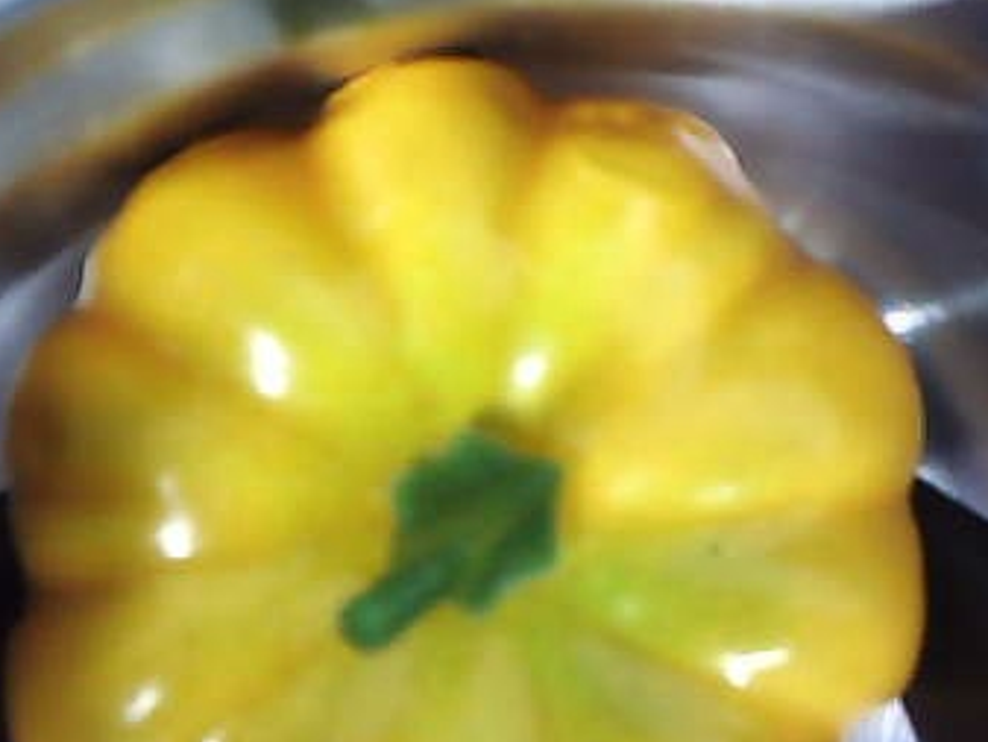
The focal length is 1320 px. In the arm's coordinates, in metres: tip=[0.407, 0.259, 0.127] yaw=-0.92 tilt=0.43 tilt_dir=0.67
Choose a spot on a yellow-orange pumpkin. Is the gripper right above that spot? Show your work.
Yellow-orange pumpkin: at (464, 497)
Where the gripper would land: (470, 518)
Offset right in the image ≈ -0.001 m
Offset up in the image ≈ 0.007 m
Image right, in the arm's axes = (cos(yaw), sin(yaw)) = (cos(-0.92), sin(-0.92)) = (0.606, -0.796)
Image up, in the arm's axes = (-sin(yaw), cos(yaw)) = (0.796, 0.606)
Move = offset right × image right + offset up × image up = -0.001 × (0.606, -0.796) + 0.007 × (0.796, 0.606) = (0.005, 0.005) m
New position = tip + move = (0.407, 0.259) + (0.005, 0.005) = (0.412, 0.264) m
Length of the move = √(0.005² + 0.005²) = 0.007 m
Lined up (within 0.02 m)? 0.007 < 0.02, so yes
